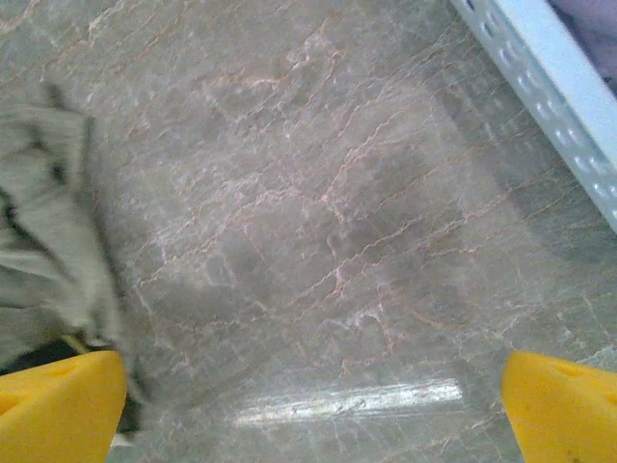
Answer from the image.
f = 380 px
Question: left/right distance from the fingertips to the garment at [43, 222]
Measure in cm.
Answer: Just about 19.1 cm to the left.

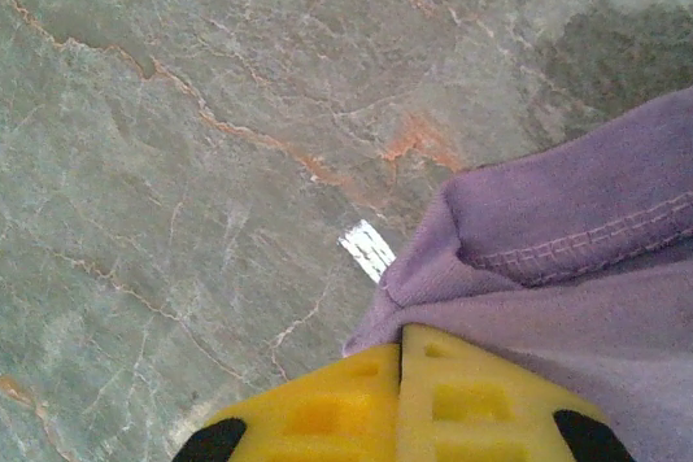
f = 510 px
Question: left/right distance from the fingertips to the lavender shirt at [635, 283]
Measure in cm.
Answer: Just about 3.8 cm to the right.

